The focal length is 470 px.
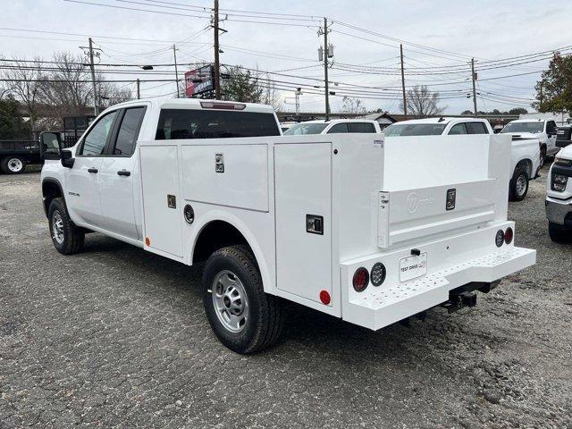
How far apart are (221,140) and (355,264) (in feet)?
4.66

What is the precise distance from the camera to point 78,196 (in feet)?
20.3

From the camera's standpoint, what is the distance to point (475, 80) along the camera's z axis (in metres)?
60.3

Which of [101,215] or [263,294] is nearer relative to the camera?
[263,294]

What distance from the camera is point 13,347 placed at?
4004 mm

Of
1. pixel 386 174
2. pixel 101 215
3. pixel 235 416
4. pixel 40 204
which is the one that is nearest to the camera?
pixel 235 416

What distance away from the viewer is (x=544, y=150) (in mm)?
18312

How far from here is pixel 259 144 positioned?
3189 millimetres

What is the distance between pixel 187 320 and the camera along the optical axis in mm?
4488

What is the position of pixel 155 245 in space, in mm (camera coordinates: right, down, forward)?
(-1259, 298, 4590)

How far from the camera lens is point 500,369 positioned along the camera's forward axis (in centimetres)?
344

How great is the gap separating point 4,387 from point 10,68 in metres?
49.6

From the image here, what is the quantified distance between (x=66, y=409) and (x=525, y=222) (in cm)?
821

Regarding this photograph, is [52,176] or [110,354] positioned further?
[52,176]

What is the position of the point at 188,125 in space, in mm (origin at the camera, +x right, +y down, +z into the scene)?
(-1042, -947, 5047)

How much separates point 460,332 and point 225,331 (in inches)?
79.3

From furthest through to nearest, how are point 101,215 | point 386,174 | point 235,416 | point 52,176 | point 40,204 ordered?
point 40,204, point 52,176, point 101,215, point 386,174, point 235,416

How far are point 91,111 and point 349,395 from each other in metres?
57.9

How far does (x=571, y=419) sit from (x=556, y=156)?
15.6 feet

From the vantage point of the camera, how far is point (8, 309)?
488 cm

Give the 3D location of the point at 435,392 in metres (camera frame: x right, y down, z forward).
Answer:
(1.00, 1.19, 3.16)

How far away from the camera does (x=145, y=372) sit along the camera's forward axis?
352 centimetres
